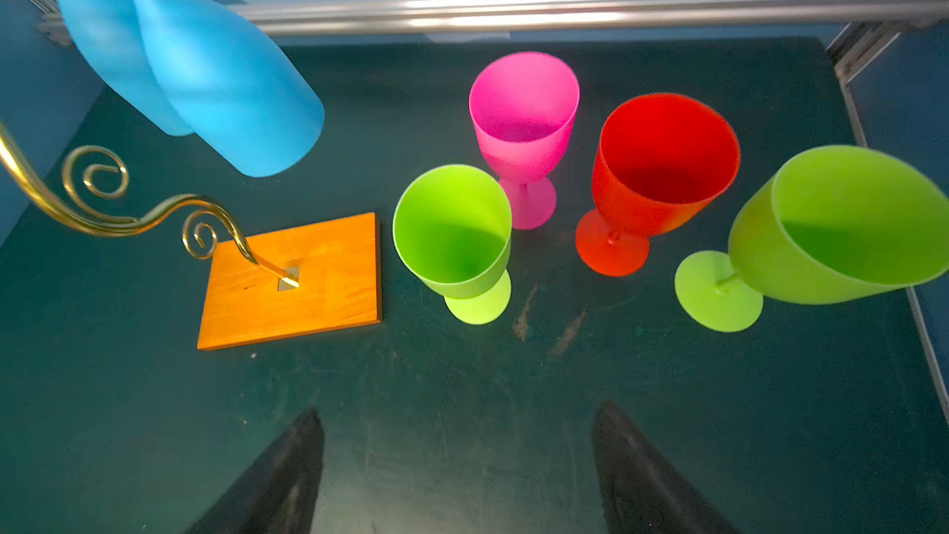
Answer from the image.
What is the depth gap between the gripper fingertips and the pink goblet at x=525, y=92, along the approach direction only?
26.6 centimetres
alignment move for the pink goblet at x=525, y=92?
right: 7.1 centimetres and up: 4.1 centimetres
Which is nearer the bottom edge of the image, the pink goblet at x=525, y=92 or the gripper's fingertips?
the gripper's fingertips
